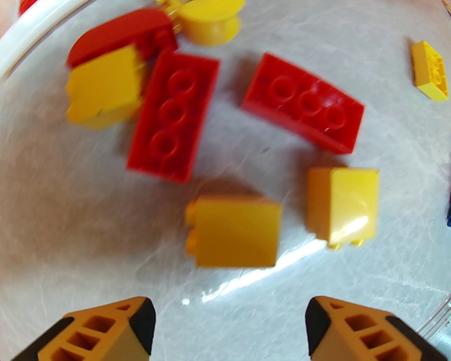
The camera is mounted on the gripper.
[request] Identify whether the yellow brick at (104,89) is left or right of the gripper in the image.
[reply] left
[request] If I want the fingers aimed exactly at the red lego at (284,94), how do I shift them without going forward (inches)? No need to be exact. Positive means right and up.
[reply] +1, +3
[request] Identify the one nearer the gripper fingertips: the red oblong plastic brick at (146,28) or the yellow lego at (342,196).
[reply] yellow lego
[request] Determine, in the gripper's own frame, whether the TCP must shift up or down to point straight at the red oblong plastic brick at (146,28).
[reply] up
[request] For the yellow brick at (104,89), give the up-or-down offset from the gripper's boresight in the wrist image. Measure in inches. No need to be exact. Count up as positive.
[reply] +3
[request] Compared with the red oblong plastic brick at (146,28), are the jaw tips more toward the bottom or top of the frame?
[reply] bottom
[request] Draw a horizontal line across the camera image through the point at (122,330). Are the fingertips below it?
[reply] no
